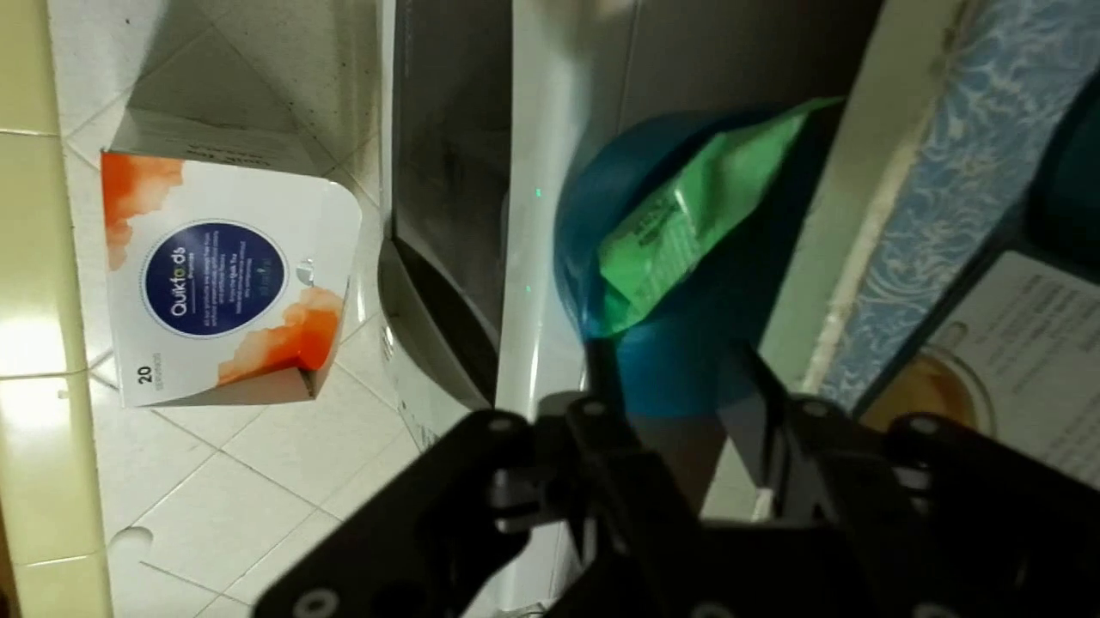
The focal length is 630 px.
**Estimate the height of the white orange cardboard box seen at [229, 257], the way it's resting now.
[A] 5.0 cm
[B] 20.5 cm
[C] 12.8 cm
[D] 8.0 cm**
C

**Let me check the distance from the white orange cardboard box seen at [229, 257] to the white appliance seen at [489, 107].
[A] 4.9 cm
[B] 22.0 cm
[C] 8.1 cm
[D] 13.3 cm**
B

